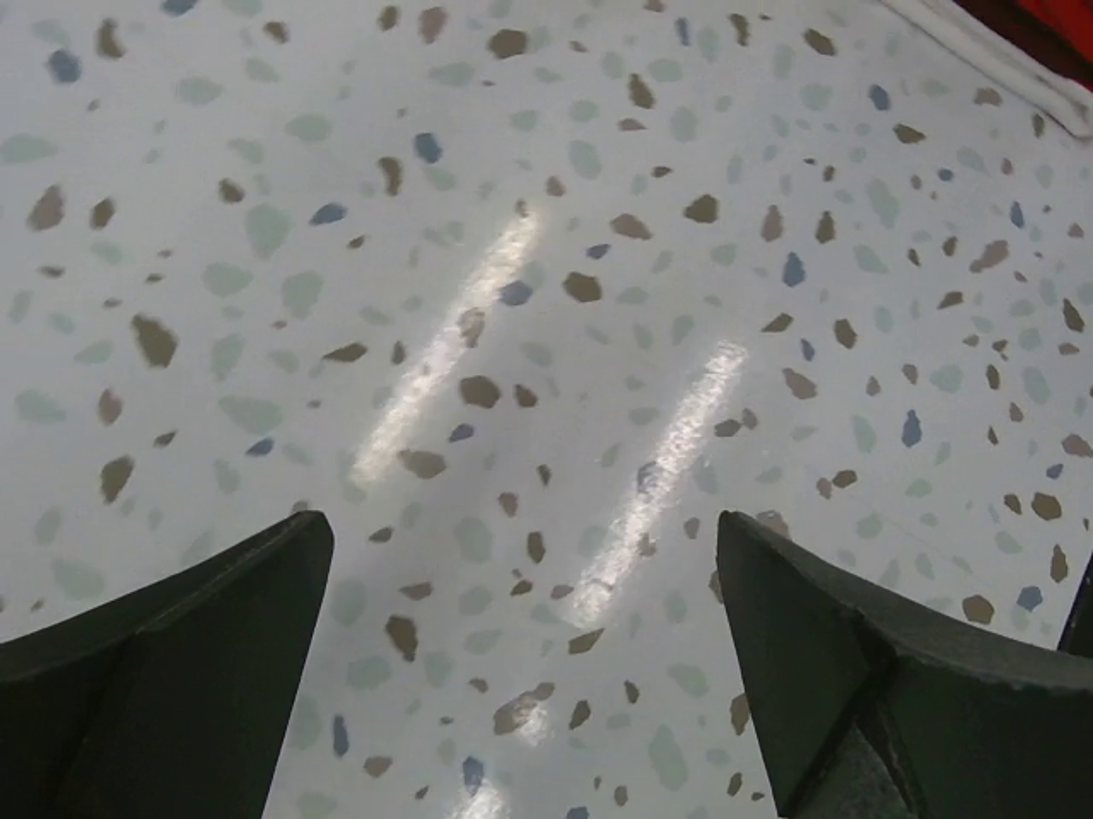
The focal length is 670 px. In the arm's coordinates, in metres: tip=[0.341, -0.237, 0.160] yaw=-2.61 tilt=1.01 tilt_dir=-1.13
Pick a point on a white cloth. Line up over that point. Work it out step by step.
White cloth: at (1056, 94)
Spot straight below the gripper: (485, 524)
Gap right in the image ≈ 0.326 m
Gap up in the image ≈ 0.245 m
Image right, in the arm's axes = (cos(yaw), sin(yaw)) = (cos(-2.61), sin(-2.61)) = (-0.862, -0.507)
Image up, in the arm's axes = (-sin(yaw), cos(yaw)) = (0.507, -0.862)
Move = gap right × image right + gap up × image up = 0.326 × (-0.862, -0.507) + 0.245 × (0.507, -0.862) = (-0.157, -0.376) m
Goal = tip + move = (0.341, -0.237) + (-0.157, -0.376) = (0.184, -0.613) m
Distance to move = √((-0.157)² + (-0.376)²) = 0.407 m
Lined up before the move (within 0.02 m)? 0.407 ≥ 0.02, so no
